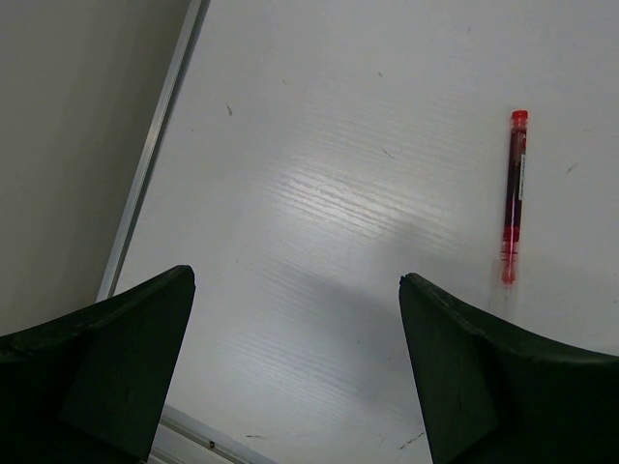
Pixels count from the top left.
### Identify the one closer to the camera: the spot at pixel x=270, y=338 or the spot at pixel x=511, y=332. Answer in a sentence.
That would be the spot at pixel x=511, y=332.

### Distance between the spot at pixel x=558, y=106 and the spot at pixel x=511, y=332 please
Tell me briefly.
22.2 centimeters

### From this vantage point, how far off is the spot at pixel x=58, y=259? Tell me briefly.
31.7 centimeters, roughly.

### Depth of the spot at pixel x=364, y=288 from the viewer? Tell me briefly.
Estimated at 27.2 centimeters.

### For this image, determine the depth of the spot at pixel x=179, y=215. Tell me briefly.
Around 30.8 centimeters.

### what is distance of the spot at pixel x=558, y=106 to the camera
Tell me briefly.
24.4 centimeters, roughly.

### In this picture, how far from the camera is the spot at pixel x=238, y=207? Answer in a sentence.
I'd estimate 29.5 centimeters.

